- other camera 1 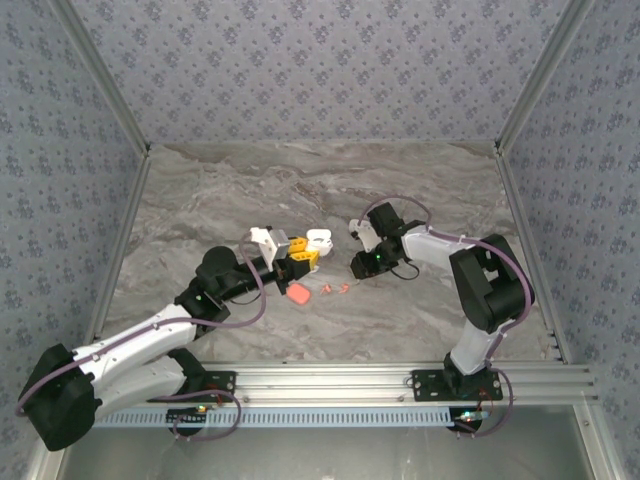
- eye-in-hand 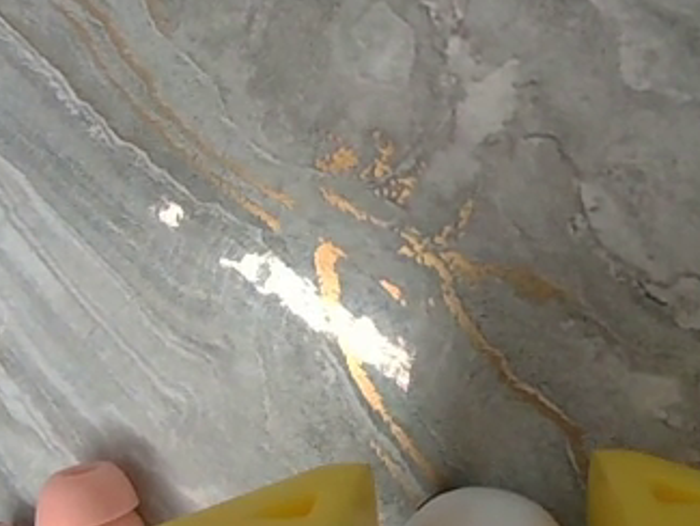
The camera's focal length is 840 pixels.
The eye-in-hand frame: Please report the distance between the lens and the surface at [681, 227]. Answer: 0.083 m.
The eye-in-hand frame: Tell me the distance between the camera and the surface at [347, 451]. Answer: 0.109 m.
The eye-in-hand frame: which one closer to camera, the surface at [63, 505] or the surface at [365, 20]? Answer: The surface at [365, 20].
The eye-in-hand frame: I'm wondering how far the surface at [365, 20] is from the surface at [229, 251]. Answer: 0.035 m.
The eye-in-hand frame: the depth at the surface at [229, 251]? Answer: 0.110 m.
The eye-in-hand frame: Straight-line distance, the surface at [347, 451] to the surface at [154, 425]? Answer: 0.030 m.
